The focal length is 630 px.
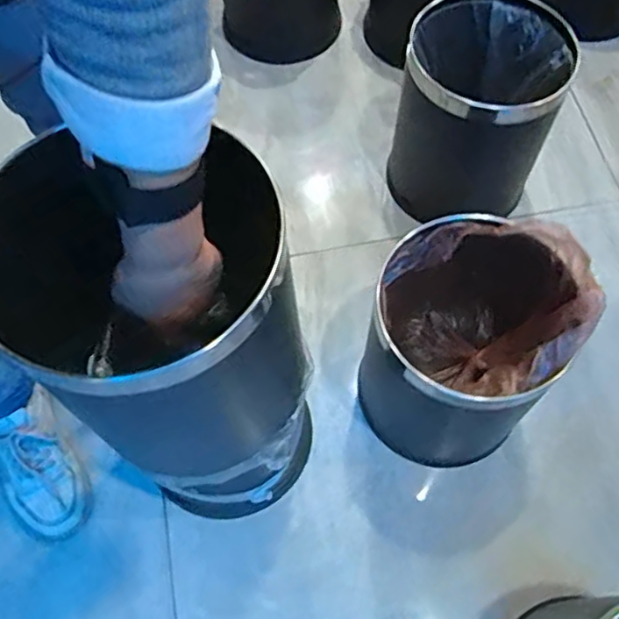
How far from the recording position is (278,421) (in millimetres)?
622

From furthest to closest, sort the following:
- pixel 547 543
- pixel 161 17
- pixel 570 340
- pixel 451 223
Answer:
pixel 547 543 > pixel 451 223 > pixel 570 340 > pixel 161 17

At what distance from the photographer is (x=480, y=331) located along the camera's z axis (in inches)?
32.97

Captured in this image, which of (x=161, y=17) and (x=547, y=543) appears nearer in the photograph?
(x=161, y=17)

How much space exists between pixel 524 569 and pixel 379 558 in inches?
7.17

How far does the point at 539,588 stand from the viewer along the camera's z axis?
2.493 ft

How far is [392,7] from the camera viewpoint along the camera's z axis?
114.3 centimetres

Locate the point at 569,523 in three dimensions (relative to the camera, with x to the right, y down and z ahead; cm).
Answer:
(33.5, 27.6, 79.7)

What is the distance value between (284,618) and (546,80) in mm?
802

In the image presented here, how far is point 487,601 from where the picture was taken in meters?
0.76

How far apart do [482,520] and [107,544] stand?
489 mm

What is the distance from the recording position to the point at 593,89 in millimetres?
1164

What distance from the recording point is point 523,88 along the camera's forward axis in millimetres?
913

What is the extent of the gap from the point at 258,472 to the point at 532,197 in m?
0.68

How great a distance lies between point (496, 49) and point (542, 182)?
0.838 ft

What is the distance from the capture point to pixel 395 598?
0.77 metres

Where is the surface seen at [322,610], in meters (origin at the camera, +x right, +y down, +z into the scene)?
(0.016, 0.372, 0.769)

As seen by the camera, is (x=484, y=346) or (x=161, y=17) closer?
(x=161, y=17)

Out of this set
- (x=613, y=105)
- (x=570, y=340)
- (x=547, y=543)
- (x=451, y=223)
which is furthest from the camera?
(x=613, y=105)

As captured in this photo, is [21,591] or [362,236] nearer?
[21,591]

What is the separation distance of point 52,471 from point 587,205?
2.971 ft

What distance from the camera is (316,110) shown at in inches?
45.44

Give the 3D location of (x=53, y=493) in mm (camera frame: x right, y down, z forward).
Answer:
(-325, 233, 801)
